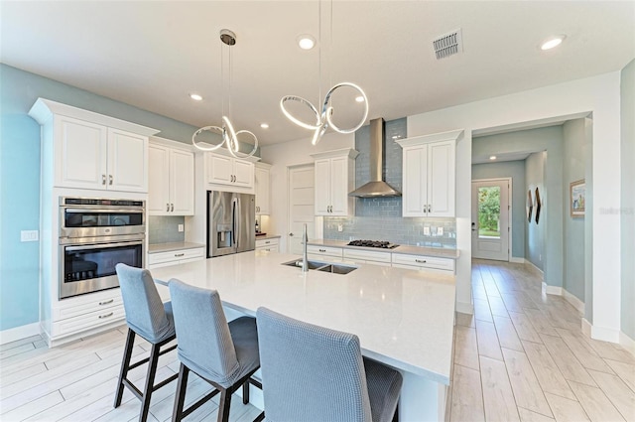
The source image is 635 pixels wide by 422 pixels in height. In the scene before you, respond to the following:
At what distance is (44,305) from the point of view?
2.72 metres

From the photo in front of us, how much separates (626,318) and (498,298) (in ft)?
5.03

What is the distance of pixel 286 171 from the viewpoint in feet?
17.4

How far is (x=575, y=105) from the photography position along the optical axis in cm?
284

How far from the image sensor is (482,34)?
6.90ft

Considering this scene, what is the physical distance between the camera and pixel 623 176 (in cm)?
260

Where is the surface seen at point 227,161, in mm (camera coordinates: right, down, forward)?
(-1525, -842, 4246)

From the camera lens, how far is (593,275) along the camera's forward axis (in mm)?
2771

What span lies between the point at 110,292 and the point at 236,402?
83.0 inches

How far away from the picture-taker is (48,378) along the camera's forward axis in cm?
208

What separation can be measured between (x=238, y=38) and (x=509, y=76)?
9.42ft

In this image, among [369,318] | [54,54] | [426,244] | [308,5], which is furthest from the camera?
[426,244]

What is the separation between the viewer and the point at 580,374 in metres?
2.14

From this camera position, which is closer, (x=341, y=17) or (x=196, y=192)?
(x=341, y=17)

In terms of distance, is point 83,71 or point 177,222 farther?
point 177,222

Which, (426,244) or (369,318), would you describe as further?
(426,244)

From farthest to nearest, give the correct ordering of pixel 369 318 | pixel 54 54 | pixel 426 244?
pixel 426 244, pixel 54 54, pixel 369 318

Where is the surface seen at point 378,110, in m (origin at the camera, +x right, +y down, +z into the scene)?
(0.91, -1.49, 3.71)

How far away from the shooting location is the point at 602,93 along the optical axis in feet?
8.96

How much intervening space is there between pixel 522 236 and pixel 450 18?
6798 mm

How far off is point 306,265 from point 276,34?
1.97 metres

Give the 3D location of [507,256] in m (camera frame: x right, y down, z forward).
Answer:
(5.13, 1.23, 6.75)

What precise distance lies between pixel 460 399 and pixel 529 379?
71 cm
